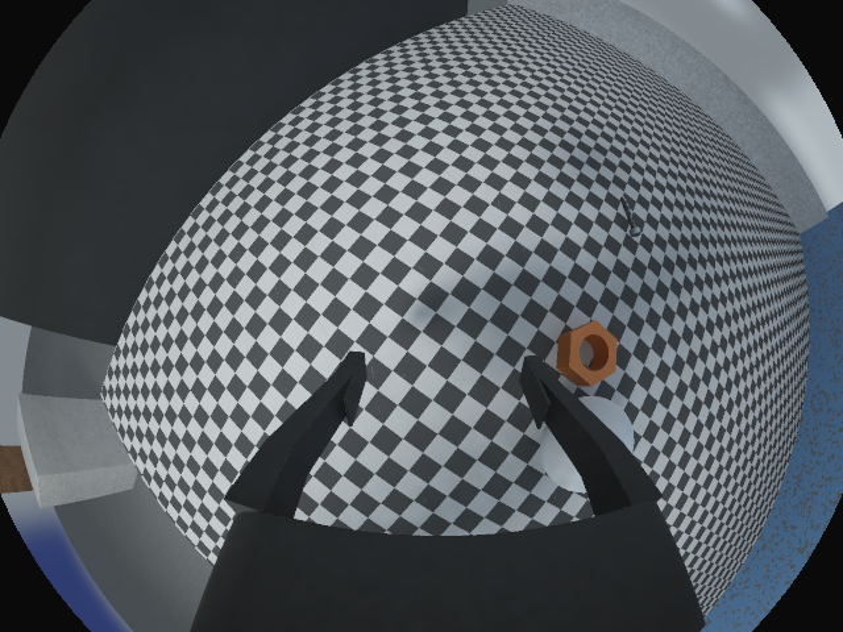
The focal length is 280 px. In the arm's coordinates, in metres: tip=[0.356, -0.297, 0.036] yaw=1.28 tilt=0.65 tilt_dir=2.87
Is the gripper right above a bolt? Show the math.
Bolt: at (632, 229)
Going straight down, the gripper lands at: (441, 370)
Error right in the image ≈ 0.170 m
Error up in the image ≈ 0.117 m
Image right, in the arm's axes = (cos(yaw), sin(yaw)) = (cos(1.28), sin(1.28)) = (0.287, 0.958)
Image up, in the arm's axes = (-sin(yaw), cos(yaw)) = (-0.958, 0.287)
Move = error right × image right + error up × image up = 0.170 × (0.287, 0.958) + 0.117 × (-0.958, 0.287) = (-0.063, 0.196) m
New position = tip + move = (0.356, -0.297) + (-0.063, 0.196) = (0.293, -0.101) m
Length of the move = √((-0.063)² + 0.196²) = 0.206 m
Lined up (within 0.02 m)? 0.206 ≥ 0.02, so no
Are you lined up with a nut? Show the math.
Nut: at (599, 350)
Going straight down, the gripper lands at: (441, 370)
Error right in the image ≈ 0.113 m
Error up in the image ≈ 0.012 m
Image right, in the arm's axes = (cos(yaw), sin(yaw)) = (cos(1.28), sin(1.28)) = (0.287, 0.958)
Image up, in the arm's axes = (-sin(yaw), cos(yaw)) = (-0.958, 0.287)
Move = error right × image right + error up × image up = 0.113 × (0.287, 0.958) + 0.012 × (-0.958, 0.287) = (0.021, 0.112) m
New position = tip + move = (0.356, -0.297) + (0.021, 0.112) = (0.377, -0.185) m
Length of the move = √(0.021² + 0.112²) = 0.114 m
Lined up (within 0.02 m)? 0.114 ≥ 0.02, so no
